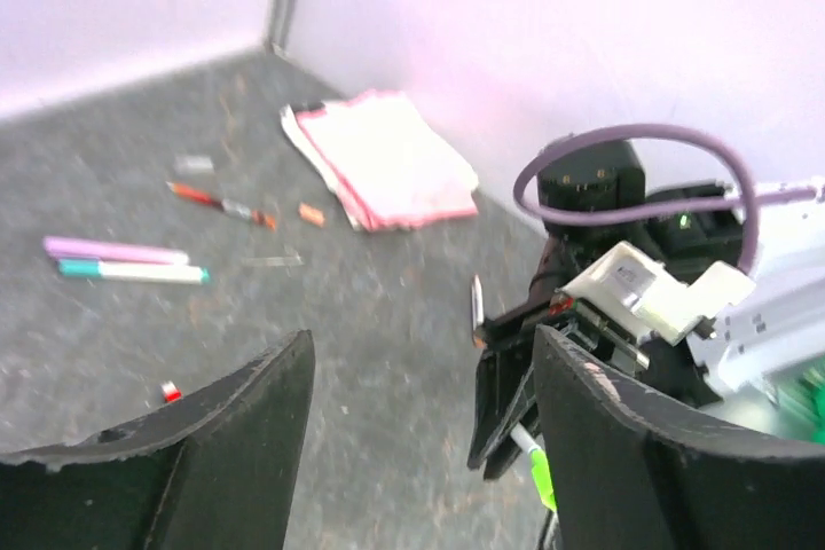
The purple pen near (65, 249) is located 17.3 in from the end effector's fingertips.
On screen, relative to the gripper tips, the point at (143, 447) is lower.
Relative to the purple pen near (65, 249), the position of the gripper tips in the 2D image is lower.
